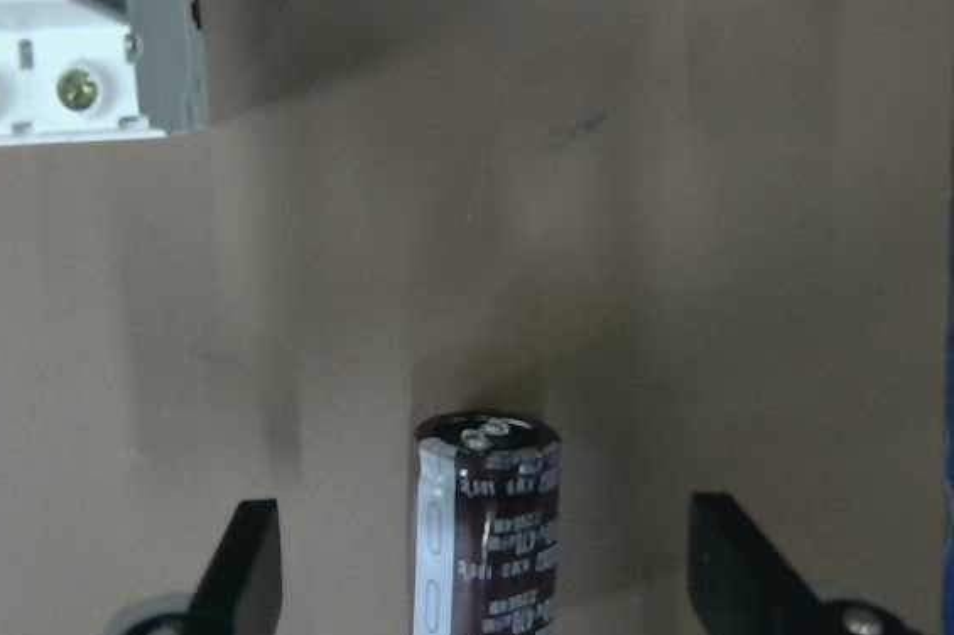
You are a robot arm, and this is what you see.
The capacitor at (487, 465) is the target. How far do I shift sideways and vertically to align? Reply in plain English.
You'd go 0.1 centimetres to the right and 1.7 centimetres up.

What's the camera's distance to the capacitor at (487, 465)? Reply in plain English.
The camera is 14.8 centimetres from the capacitor at (487, 465).

